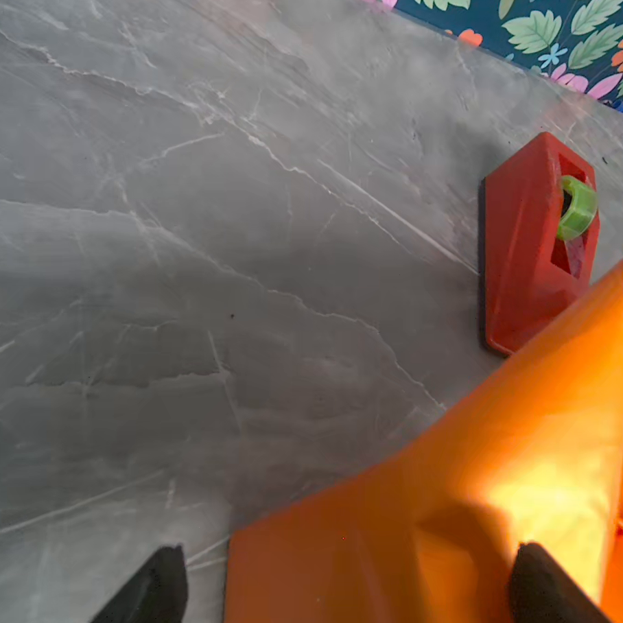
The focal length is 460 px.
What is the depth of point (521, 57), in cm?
56.4
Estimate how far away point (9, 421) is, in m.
0.177
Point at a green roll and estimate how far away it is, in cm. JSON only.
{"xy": [579, 194], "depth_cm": 32.0}
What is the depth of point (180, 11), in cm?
29.4
